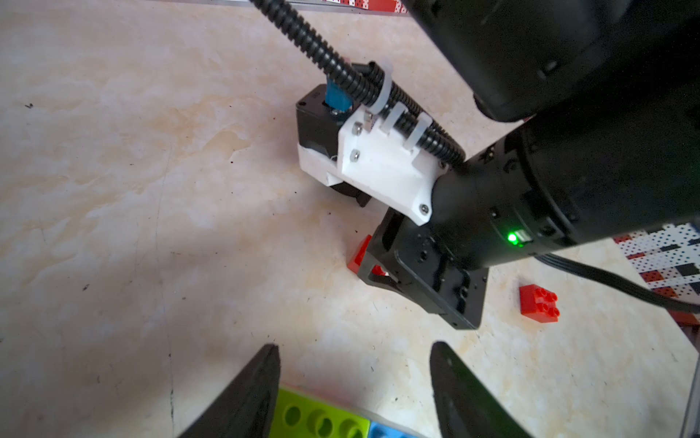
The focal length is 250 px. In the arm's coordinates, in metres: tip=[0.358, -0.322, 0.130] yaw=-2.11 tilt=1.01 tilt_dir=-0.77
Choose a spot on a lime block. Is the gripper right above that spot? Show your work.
Lime block: pixel (321, 417)
Where the gripper would land: (302, 358)
Error right in the image ≈ -0.002 m
Error up in the image ≈ -0.023 m
Image right, in the arm's axes = (cos(yaw), sin(yaw)) = (cos(-2.11), sin(-2.11)) = (-0.513, -0.858)
Image up, in the arm's axes = (-sin(yaw), cos(yaw)) = (0.858, -0.513)
Move = error right * image right + error up * image up = -0.002 * (-0.513, -0.858) + (-0.023) * (0.858, -0.513) = (-0.019, 0.014) m
Target = tip + move = (0.358, -0.322) + (-0.019, 0.014) = (0.339, -0.308) m
Distance to move = sqrt((-0.019)^2 + 0.014^2) = 0.024 m
Lined up (within 0.02 m)? 0.024 >= 0.02, so no
